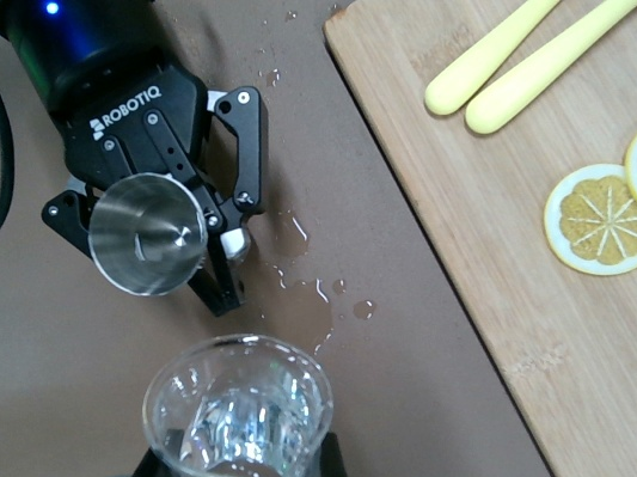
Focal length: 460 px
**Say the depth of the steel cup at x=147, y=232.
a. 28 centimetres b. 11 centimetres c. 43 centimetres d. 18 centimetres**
d

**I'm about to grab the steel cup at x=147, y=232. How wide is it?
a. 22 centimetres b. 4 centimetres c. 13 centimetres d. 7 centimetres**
b

